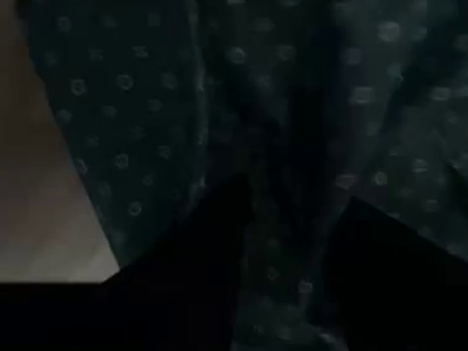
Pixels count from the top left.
- From where the fingers are now, what move reaches the dotted shirt cloth seen at (376, 54)? Give all three directions.
- Measured from the fingertips in the gripper frame, the dotted shirt cloth seen at (376, 54) lies 2.2 cm to the right, 4.0 cm up and 0.6 cm forward.
